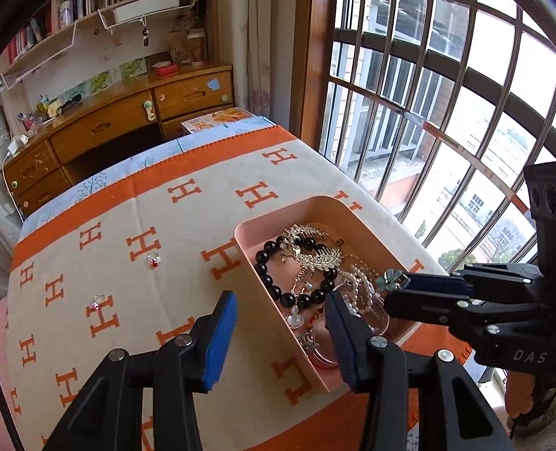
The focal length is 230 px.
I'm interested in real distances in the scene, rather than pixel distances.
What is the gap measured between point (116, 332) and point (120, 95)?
88.8cm

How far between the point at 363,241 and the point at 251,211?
0.150 metres

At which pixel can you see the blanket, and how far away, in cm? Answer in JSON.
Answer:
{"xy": [203, 217], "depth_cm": 30.3}

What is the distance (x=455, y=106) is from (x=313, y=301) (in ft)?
1.822

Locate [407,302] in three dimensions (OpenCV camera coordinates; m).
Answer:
(0.075, 0.044, 0.115)

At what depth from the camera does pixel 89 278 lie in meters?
0.230

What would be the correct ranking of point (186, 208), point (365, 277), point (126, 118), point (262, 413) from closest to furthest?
point (262, 413) < point (365, 277) < point (186, 208) < point (126, 118)

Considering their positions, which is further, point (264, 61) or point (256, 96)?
point (256, 96)

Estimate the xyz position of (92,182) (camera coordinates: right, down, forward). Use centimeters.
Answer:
(-39.3, -9.8, 37.2)

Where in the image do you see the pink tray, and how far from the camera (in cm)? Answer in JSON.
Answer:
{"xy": [298, 205], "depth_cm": 26.2}

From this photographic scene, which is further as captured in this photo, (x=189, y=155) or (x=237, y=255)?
(x=189, y=155)

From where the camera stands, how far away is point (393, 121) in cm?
60.5

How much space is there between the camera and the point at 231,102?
36.21 inches

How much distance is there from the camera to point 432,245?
0.604 m

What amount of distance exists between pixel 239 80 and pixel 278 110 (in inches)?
8.77

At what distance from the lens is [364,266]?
0.251 m

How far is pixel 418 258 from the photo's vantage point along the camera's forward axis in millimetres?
263

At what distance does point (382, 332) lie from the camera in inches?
7.11

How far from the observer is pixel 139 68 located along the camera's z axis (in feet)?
3.091
